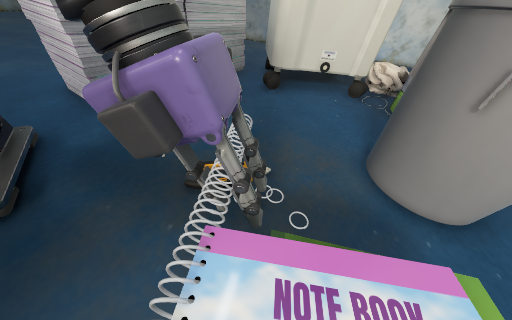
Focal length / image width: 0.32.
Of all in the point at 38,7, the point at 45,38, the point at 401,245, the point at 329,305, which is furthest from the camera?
the point at 45,38

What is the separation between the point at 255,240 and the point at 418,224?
0.31 m

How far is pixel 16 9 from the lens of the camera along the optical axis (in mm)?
1322

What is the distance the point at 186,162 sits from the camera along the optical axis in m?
0.19

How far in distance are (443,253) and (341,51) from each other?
601mm

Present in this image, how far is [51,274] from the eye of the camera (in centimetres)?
19.6

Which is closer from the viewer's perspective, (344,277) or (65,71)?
(344,277)

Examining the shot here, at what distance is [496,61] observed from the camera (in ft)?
0.61

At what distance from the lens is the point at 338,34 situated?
568 mm

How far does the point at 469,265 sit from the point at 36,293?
52.4 cm

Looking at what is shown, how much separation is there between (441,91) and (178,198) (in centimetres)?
39.4

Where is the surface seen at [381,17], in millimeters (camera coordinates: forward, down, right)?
(535, -423, 372)

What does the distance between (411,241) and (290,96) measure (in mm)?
522

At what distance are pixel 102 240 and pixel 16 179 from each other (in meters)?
0.17

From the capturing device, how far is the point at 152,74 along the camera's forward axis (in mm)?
105

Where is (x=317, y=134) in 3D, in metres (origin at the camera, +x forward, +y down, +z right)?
(0.469, -0.066, 0.160)

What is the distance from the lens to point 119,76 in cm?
11.1

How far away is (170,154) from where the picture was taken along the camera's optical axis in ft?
1.17

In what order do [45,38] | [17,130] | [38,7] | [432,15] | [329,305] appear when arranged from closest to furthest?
[329,305] → [17,130] → [38,7] → [45,38] → [432,15]

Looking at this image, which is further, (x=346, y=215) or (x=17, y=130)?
(x=17, y=130)

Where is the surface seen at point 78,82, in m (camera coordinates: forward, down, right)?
(0.440, -0.189, -0.433)

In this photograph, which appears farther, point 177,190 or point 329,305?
point 177,190

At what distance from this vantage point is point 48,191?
27.0 cm
